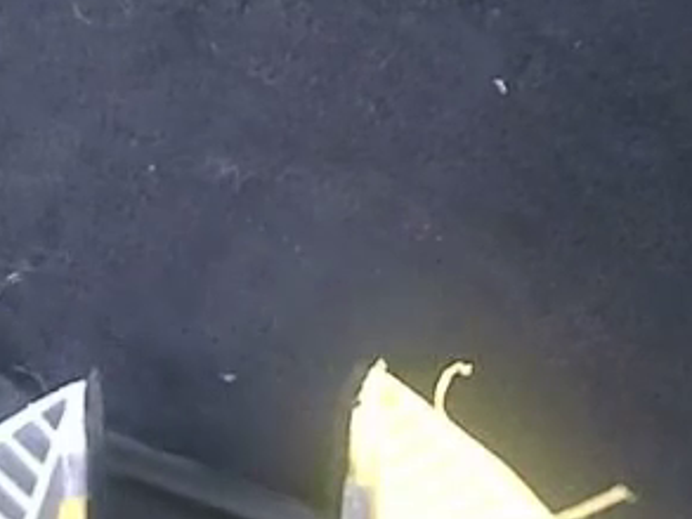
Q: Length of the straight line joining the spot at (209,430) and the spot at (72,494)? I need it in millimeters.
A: Roughly 27 millimeters in a straight line.
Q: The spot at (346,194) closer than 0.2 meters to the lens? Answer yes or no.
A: yes
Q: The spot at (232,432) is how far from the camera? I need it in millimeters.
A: Depth: 134 millimeters.
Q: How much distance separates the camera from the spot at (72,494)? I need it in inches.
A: Its depth is about 4.2 inches.
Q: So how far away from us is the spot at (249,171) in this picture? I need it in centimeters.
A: Around 13.1 centimeters.
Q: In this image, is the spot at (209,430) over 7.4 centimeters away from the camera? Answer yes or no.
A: yes
